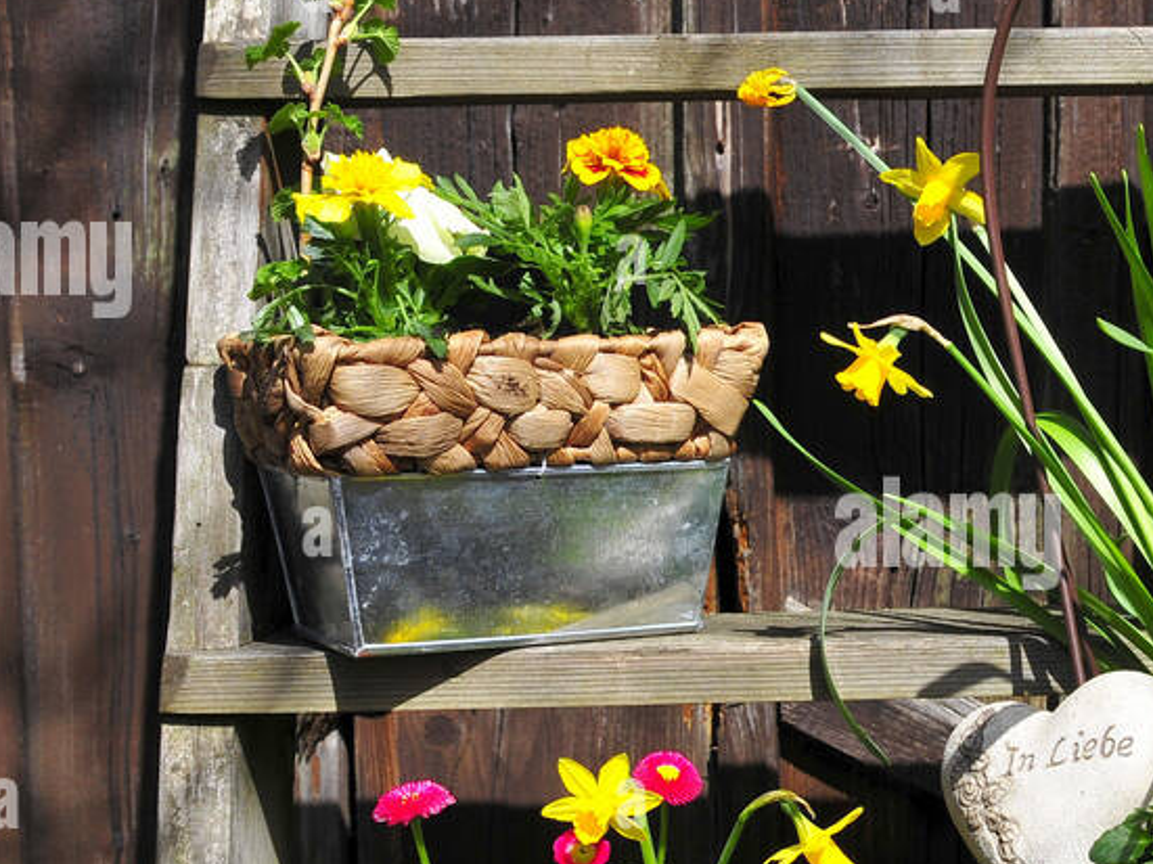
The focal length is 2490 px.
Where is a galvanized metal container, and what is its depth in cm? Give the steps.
Pixel: (494, 553)
Opposite edges: (283, 563), (712, 536)
Span in pixels = sqrt((712 - 283)^2 + (563 - 536)^2) = 430 px
Real span: about 20.7 cm
Distance = focal length * real span / span in pixels = 2490 * 20.7 / 430 = 119.9 cm
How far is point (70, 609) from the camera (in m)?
1.50
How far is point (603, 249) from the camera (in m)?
1.21
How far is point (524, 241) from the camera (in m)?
1.20
